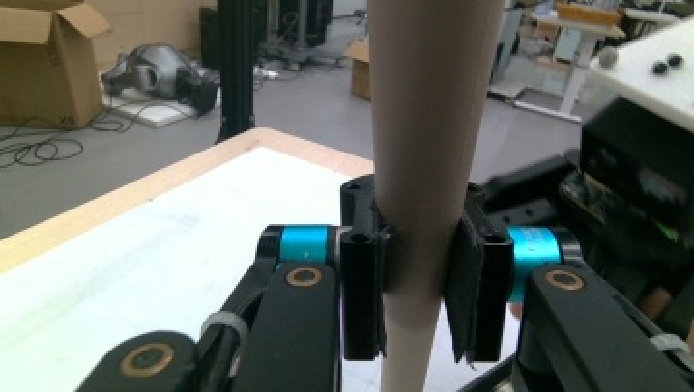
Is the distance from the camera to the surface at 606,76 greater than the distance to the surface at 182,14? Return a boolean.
false
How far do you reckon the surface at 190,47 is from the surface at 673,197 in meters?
3.47 m
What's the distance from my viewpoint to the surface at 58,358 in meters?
0.30 m
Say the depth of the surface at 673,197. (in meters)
0.13 m
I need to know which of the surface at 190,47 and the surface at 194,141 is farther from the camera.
the surface at 190,47
